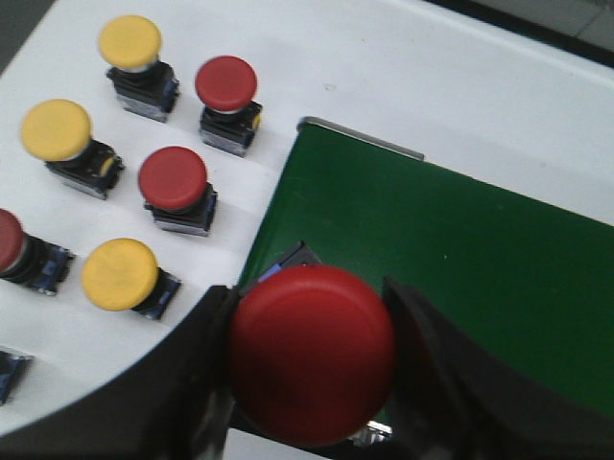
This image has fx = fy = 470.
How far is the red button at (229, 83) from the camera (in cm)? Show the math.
Actual size ≈ 3.6 cm
Edge pixels: (196, 83), (256, 83)
Apparent size = 256 − 196 = 60 px
Depth = focal length × actual size / apparent size = 470 × 3.6 / 60 = 28.2 cm
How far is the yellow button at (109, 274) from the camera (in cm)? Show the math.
Actual size ≈ 3.8 cm
Edge pixels: (82, 274), (157, 274)
Apparent size = 157 − 82 = 75 px
Depth = focal length × actual size / apparent size = 470 × 3.8 / 75 = 23.8 cm
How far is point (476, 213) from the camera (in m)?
0.281
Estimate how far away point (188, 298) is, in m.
0.316
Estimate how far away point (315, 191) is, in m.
0.276
